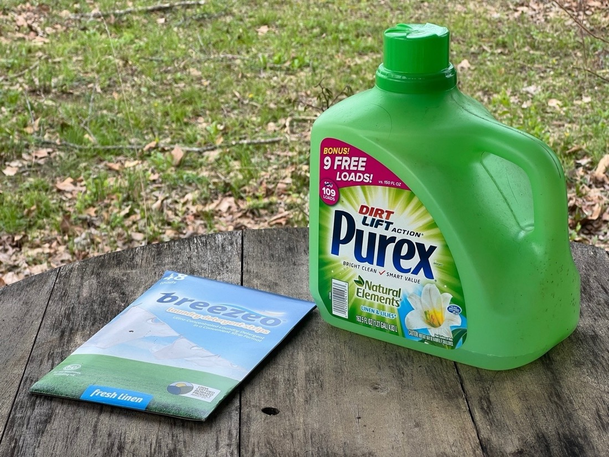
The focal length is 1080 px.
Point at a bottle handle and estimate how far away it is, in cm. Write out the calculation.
Position in the image: (539, 182)
Endpoints: (511, 128), (564, 238)
Apparent span = sqrt((564 - 511)^2 + (238 - 128)^2) = 122 px
True span: about 10.6 cm
Distance = focal length * true span / apparent span = 1080 * 10.6 / 122 = 93.8 cm
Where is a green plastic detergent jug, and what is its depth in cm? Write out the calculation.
Position in the image: (439, 216)
Endpoints: (385, 31), (512, 367)
Apparent span = sqrt((512 - 385)^2 + (367 - 31)^2) = 359 px
True span: about 32.4 cm
Distance = focal length * true span / apparent span = 1080 * 32.4 / 359 = 97.5 cm
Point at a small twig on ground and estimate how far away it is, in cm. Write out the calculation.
Position in the image: (161, 145)
Endpoints: (41, 144), (284, 138)
Apparent span = sqrt((284 - 41)^2 + (144 - 138)^2) = 243 px
True span: about 57.2 cm
Distance = focal length * true span / apparent span = 1080 * 57.2 / 243 = 254.2 cm
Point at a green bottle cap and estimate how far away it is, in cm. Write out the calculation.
Position in the image: (416, 60)
Endpoints: (377, 70), (449, 51)
Apparent span = sqrt((449 - 377)^2 + (70 - 51)^2) = 74 px
True span: about 6.6 cm
Distance = focal length * true span / apparent span = 1080 * 6.6 / 74 = 96.3 cm
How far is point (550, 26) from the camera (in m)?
3.346
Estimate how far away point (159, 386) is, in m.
0.952
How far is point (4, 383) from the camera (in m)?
0.984
